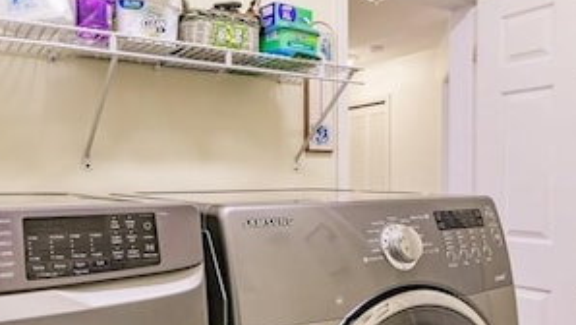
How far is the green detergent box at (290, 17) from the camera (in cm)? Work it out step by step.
Edges: (258, 14), (313, 15)
Actual size ~ 14.2 cm
Size in pixels = sqrt((313 - 258)**2 + (15 - 14)**2) = 55 px
Focal length ~ 550 px
Depth = focal length * actual size / size in pixels = 550 * 14.2 / 55 = 142.0 cm
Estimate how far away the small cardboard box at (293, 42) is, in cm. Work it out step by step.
Edges: (259, 38), (319, 45)
Actual size ~ 15.5 cm
Size in pixels = sqrt((319 - 259)**2 + (45 - 38)**2) = 60 px
Depth = focal length * actual size / size in pixels = 550 * 15.5 / 60 = 142.1 cm
